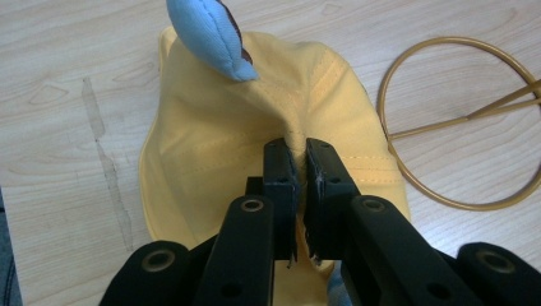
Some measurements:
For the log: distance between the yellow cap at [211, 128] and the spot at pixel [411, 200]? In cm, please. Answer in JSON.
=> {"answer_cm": 17.7}
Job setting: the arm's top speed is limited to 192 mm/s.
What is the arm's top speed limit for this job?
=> 192 mm/s
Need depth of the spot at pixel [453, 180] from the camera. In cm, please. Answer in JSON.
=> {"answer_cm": 23.2}
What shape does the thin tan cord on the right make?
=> A rounded loop
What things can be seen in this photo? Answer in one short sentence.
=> A black gripper, a yellow fabric item, a blue stuffed-looking object and a looped tan cord are on or above a light wood-look table.
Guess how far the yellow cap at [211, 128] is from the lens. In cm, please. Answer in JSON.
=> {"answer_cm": 13.8}
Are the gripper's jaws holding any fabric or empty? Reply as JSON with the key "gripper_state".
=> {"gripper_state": "holding fabric"}
